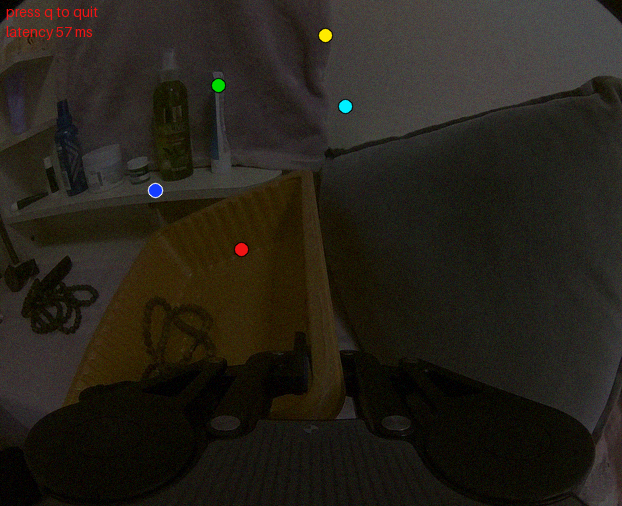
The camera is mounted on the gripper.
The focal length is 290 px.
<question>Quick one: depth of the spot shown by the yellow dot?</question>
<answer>28.2 cm.</answer>
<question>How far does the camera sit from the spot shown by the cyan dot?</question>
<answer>39.2 cm.</answer>
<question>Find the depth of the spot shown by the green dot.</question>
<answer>29.5 cm.</answer>
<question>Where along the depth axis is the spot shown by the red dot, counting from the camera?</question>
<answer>31.2 cm.</answer>
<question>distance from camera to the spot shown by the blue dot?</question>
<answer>32.2 cm.</answer>
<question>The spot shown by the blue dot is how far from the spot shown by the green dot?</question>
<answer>15.4 cm.</answer>
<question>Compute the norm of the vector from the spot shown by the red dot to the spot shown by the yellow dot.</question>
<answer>29.1 cm.</answer>
